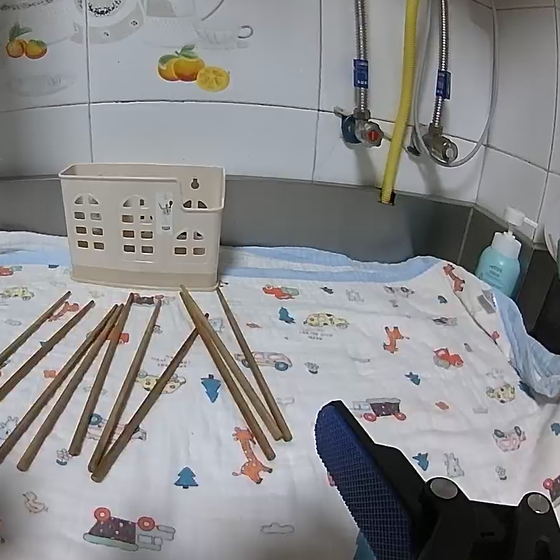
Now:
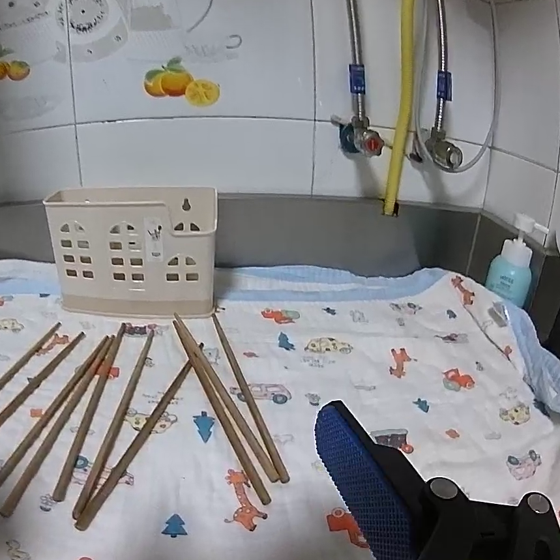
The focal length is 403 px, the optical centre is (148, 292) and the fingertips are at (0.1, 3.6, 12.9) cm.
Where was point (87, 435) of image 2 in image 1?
[100, 395]
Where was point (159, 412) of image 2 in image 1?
[168, 374]
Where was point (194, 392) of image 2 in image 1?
[201, 356]
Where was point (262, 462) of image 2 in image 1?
[266, 421]
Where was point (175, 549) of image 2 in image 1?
[187, 499]
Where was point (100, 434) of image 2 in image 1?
[112, 393]
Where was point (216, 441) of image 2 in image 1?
[222, 401]
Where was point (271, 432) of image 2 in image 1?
[274, 395]
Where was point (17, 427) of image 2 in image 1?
[31, 387]
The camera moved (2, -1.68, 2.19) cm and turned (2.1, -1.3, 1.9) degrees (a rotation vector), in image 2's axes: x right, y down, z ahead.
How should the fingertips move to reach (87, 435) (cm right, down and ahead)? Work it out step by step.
Same point in image 1: (100, 395)
Lens distortion: too large to triangulate
Estimated depth: about 32.2 cm
Right of the camera: about -5.2 cm
Down from the camera: about 12.1 cm
Offset = (right, down, depth) - fingertips = (-5.2, 12.1, 32.2) - (0.1, 3.6, 12.9) = (-5.3, 8.5, 19.3) cm
Between the fingers? no
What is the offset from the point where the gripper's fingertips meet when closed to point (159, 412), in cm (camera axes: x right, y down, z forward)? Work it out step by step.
Same point in image 1: (168, 374)
Lens distortion: too large to triangulate
Estimated depth: about 34.0 cm
Right of the camera: about 0.9 cm
Down from the camera: about 10.4 cm
Offset = (right, down, depth) - fingertips = (0.9, 10.4, 34.0) - (0.1, 3.6, 12.9) = (0.8, 6.8, 21.1) cm
Between the fingers? no
